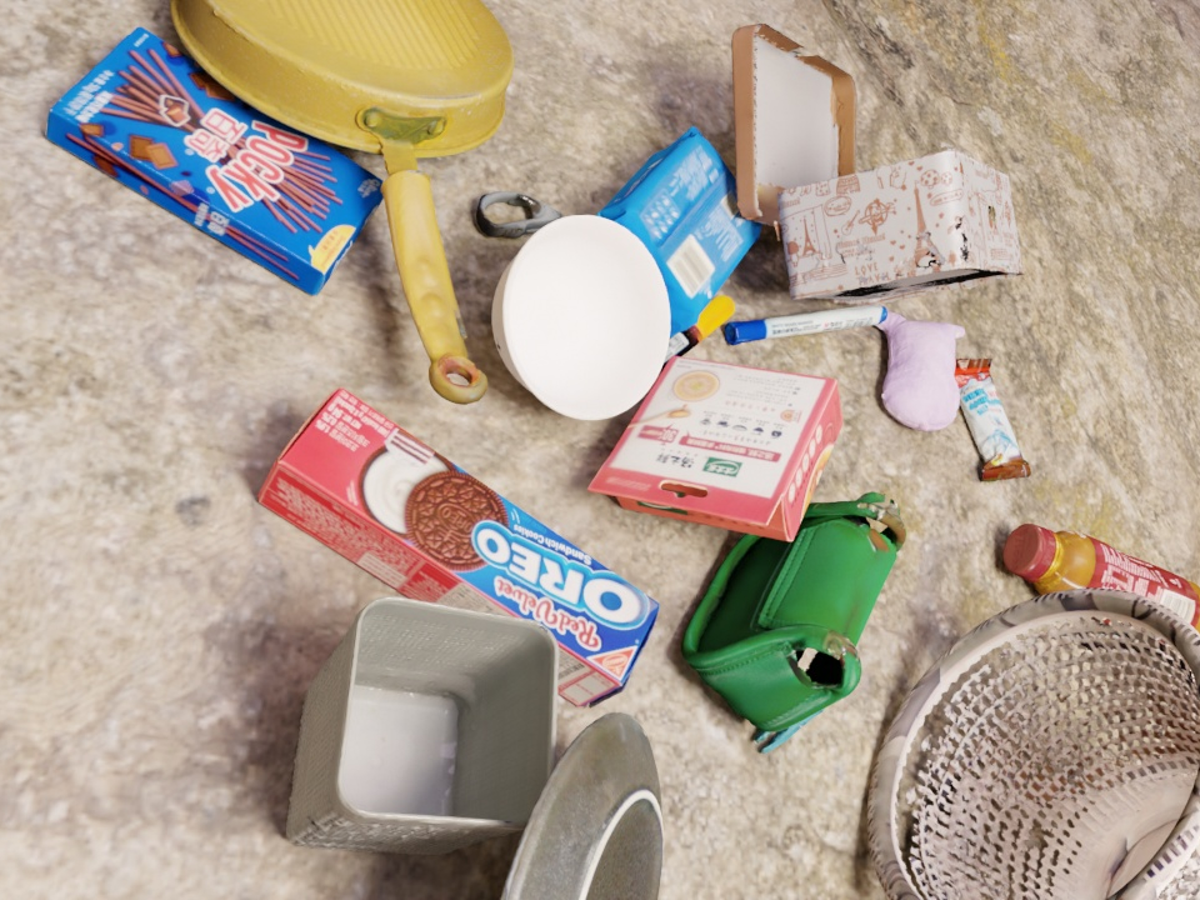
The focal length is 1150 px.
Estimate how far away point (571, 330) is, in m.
0.653
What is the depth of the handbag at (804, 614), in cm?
66.6
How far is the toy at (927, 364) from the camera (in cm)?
88.0
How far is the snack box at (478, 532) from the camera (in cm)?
59.9
